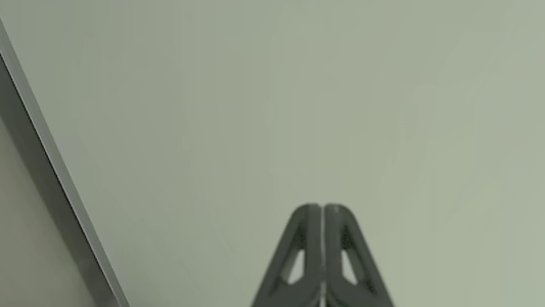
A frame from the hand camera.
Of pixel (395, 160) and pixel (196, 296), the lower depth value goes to pixel (395, 160).
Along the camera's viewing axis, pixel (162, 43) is 23.9 inches out.
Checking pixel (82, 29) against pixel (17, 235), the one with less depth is pixel (82, 29).
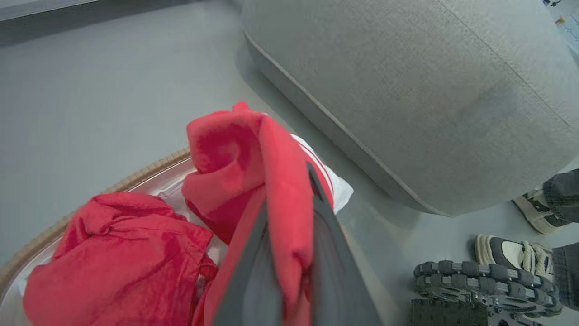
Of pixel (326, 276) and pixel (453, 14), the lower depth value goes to pixel (326, 276).
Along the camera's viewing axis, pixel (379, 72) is 12.1 inches out.
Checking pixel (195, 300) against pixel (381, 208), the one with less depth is pixel (195, 300).
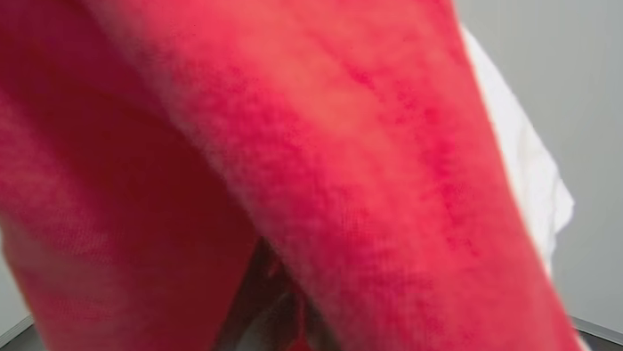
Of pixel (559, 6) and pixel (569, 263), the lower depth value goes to pixel (559, 6).
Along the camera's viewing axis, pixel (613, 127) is 20.2 inches out.
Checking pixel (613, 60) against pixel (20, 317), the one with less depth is pixel (613, 60).
